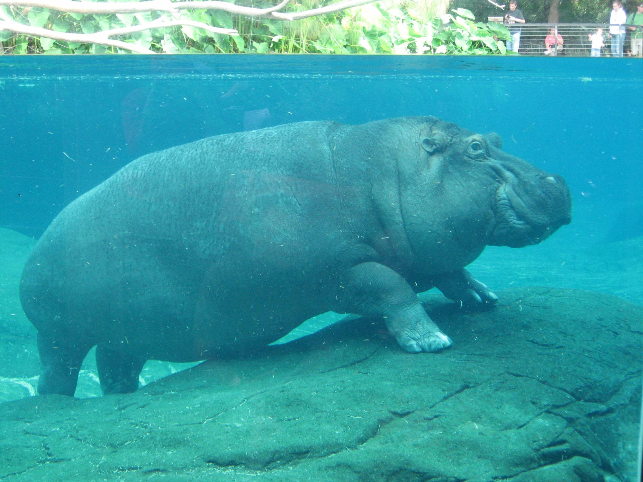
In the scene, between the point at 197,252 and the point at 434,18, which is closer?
the point at 434,18

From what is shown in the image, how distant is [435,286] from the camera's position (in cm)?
358

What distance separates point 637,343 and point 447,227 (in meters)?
1.54

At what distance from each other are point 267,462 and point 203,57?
267 centimetres

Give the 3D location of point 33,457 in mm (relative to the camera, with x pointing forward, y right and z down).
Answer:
(2270, -1380, 1037)

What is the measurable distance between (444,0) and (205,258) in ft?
7.03

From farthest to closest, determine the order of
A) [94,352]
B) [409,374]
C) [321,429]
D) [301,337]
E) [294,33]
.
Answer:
[94,352] → [301,337] → [294,33] → [409,374] → [321,429]

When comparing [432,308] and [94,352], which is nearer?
[432,308]

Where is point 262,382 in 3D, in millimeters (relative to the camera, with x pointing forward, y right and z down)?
(2924, -364, 875)

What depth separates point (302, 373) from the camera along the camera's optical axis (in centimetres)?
295

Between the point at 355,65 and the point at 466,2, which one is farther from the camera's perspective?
the point at 355,65

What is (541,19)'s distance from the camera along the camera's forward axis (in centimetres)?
245

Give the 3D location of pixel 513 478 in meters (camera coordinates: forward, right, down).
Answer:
(1.97, 0.80, 0.99)

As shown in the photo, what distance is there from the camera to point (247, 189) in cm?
315

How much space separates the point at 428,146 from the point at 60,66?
3143 millimetres

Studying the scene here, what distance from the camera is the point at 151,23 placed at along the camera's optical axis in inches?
124

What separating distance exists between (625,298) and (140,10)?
14.9 feet

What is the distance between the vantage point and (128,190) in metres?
3.44

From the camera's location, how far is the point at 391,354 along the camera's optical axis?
9.61 feet

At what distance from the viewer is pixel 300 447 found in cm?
211

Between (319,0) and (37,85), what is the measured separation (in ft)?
12.2

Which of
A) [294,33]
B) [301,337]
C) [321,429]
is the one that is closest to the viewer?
[321,429]

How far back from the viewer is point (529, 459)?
2039mm
